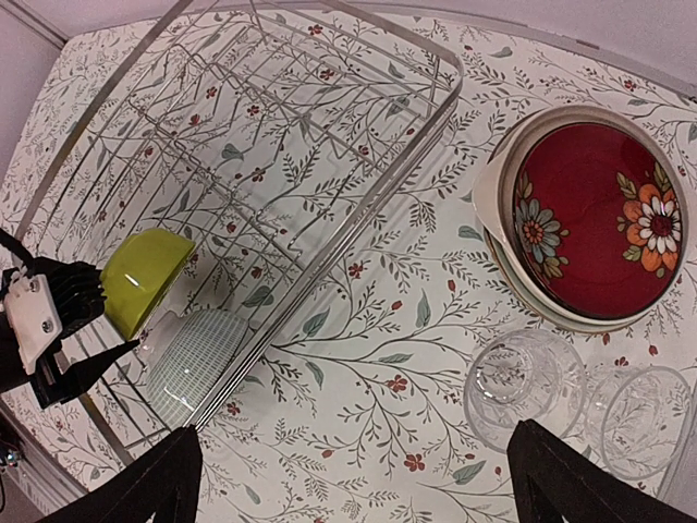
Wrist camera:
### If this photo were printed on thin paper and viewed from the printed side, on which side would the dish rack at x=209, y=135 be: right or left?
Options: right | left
left

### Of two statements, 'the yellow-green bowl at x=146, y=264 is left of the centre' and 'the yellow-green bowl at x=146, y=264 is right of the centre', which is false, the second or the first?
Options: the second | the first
the second

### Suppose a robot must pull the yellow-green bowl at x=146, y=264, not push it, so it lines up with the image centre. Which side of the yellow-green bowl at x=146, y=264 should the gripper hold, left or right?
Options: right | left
right

